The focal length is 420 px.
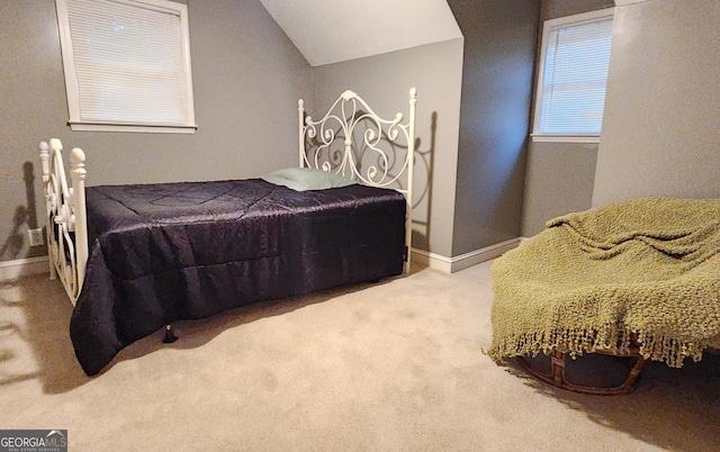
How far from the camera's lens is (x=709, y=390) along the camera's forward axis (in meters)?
1.60

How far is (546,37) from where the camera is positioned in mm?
3209

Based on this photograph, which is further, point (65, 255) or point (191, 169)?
point (191, 169)

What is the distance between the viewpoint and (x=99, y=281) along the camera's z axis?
5.37 ft

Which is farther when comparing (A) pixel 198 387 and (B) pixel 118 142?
(B) pixel 118 142

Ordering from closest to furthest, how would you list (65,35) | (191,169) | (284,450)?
(284,450) < (65,35) < (191,169)

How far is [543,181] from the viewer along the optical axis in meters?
3.37

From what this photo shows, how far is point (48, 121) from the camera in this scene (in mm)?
2686

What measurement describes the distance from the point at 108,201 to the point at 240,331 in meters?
0.98

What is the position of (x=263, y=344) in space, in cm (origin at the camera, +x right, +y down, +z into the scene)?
(-45, 55, 193)

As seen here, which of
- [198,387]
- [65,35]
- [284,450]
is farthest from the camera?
[65,35]

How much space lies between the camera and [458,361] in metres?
1.81

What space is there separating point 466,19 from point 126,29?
91.7 inches

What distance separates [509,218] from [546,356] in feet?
5.75

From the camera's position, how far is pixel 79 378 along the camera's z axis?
163 centimetres

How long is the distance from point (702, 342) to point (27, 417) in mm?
2156

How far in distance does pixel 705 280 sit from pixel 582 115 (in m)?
2.17

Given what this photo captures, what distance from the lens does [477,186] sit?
3092 millimetres

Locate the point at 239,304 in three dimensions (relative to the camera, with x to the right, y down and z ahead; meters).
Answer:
(-0.62, 0.40, 2.12)

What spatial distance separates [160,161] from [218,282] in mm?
1608

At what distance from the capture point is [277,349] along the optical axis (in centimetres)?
189

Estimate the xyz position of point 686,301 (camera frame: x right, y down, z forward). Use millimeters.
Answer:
(977, 227, 1244)

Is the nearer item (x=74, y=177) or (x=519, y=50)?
(x=74, y=177)
